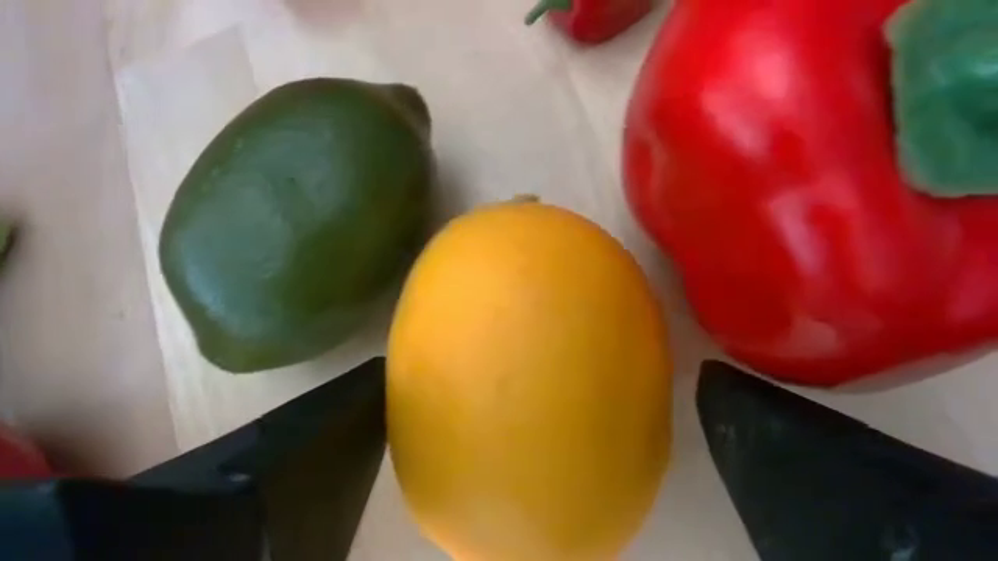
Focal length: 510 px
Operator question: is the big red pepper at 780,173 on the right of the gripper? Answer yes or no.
Yes
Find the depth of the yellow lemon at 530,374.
Roughly 3.2 in.
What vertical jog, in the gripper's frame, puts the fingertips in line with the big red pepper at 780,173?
The big red pepper at 780,173 is 1.8 in up.
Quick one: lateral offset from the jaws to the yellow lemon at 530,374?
About 0.2 in to the left, I think.
